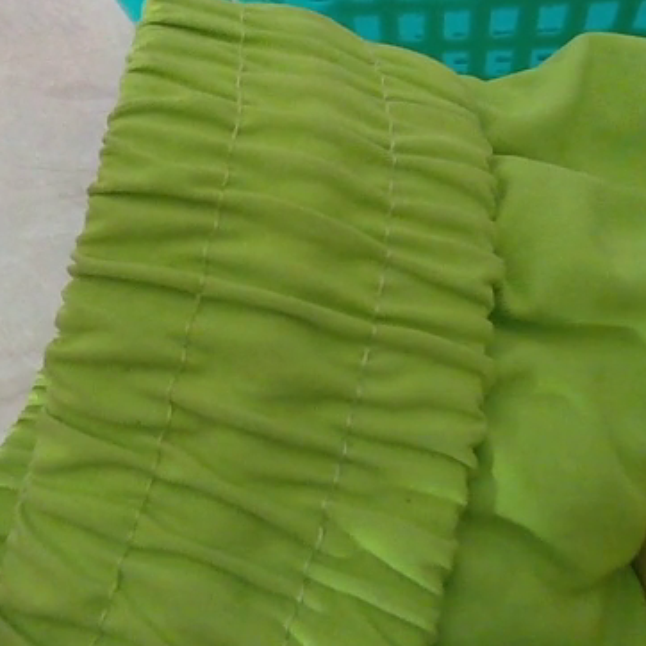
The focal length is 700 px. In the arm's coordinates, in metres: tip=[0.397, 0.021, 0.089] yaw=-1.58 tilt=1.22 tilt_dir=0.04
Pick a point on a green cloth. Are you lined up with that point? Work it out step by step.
Green cloth: at (261, 477)
Spot straight below the gripper: (277, 516)
Error right in the picture: about 0.001 m
Error up in the picture: about -0.006 m (measured parallel to the ground, though from here the point appears above the landing spot)
Picture right, in the arm's axes = (cos(yaw), sin(yaw)) = (cos(-1.58), sin(-1.58)) = (-0.009, -1.000)
Picture up, in the arm's axes = (-sin(yaw), cos(yaw)) = (1.000, -0.009)
Move = error right * picture right + error up * picture up = 0.001 * (-0.009, -1.000) + (-0.006) * (1.000, -0.009) = (-0.006, -0.001) m
Goal = tip + move = (0.397, 0.021) + (-0.006, -0.001) = (0.391, 0.020) m
Distance to move = sqrt((-0.006)^2 + (-0.001)^2) = 0.006 m
Lined up (within 0.02 m)? 0.006 < 0.02, so yes
